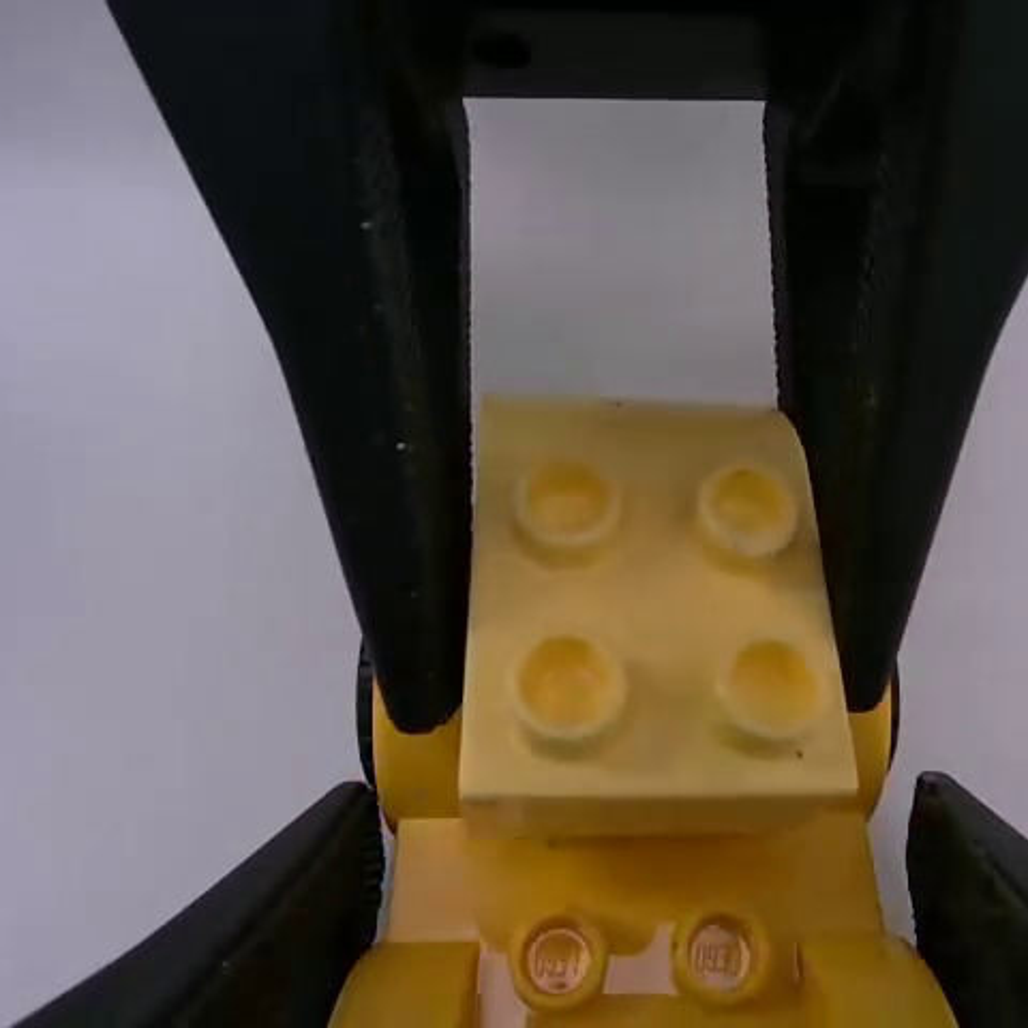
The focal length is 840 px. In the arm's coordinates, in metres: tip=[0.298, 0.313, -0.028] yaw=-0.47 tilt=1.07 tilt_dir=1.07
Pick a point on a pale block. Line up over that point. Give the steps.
Pale block: at (656, 611)
Spot straight below the gripper: (642, 831)
Offset right in the picture ≈ -0.001 m
Offset up in the picture ≈ 0.010 m
Picture right, in the arm's axes = (cos(yaw), sin(yaw)) = (cos(-0.47), sin(-0.47)) = (0.892, -0.453)
Picture up, in the arm's axes = (-sin(yaw), cos(yaw)) = (0.453, 0.892)
Move = offset right × picture right + offset up × picture up = -0.001 × (0.892, -0.453) + 0.010 × (0.453, 0.892) = (0.004, 0.009) m
Goal = tip + move = (0.298, 0.313) + (0.004, 0.009) = (0.302, 0.322) m
Distance to move = √(0.004² + 0.009²) = 0.010 m
Lined up already (within 0.02 m)? 0.010 < 0.02, so yes
